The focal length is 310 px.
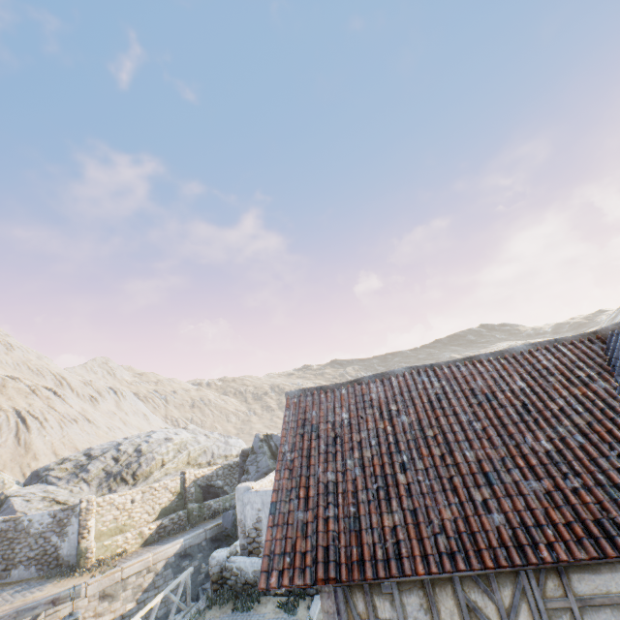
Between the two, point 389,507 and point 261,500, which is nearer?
point 389,507

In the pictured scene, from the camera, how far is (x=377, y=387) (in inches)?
309

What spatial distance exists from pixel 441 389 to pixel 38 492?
27.7 metres

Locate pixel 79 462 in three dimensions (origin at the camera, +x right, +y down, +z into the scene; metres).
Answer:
(-19.83, 13.15, 26.72)

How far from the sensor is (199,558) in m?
17.5

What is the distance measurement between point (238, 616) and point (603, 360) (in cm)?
1215

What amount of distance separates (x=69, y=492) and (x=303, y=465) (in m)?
24.8

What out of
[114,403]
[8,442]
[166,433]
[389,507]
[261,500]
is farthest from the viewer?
[114,403]

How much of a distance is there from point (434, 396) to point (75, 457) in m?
33.5

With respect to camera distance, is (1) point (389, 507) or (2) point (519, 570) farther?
(1) point (389, 507)

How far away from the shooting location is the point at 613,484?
4699 millimetres

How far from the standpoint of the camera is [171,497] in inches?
810

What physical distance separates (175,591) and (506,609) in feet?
61.1

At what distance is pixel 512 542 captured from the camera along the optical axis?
4.44 meters

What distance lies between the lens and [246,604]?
31.5 ft

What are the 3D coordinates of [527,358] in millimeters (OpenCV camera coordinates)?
(5111, 1150, 7285)

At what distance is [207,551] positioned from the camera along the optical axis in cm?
1802

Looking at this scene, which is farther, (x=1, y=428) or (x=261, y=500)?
(x=1, y=428)

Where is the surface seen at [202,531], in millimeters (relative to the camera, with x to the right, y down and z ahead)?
(-6280, 12987, 18188)

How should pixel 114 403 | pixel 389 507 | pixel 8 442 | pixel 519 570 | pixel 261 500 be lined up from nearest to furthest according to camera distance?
pixel 519 570
pixel 389 507
pixel 261 500
pixel 8 442
pixel 114 403

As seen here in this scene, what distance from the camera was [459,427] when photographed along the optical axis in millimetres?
6262

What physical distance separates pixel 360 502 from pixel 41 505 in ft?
81.2

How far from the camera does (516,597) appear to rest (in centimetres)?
423
